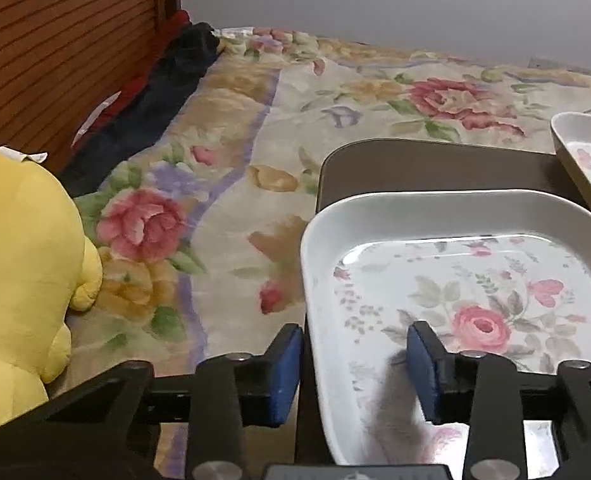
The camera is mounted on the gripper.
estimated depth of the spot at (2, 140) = 529 mm.
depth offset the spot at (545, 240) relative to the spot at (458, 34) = -1571 mm.
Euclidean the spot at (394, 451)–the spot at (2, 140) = 611 mm.
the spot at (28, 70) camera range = 561 mm.
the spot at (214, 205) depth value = 622 mm.
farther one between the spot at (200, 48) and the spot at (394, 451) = The spot at (200, 48).
